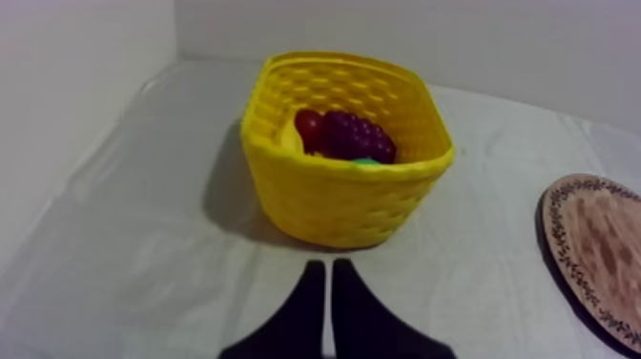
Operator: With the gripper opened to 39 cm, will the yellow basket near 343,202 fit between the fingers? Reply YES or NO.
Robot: YES
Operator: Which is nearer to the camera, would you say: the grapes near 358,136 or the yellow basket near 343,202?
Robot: the yellow basket
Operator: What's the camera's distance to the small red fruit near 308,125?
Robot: 45.2 cm
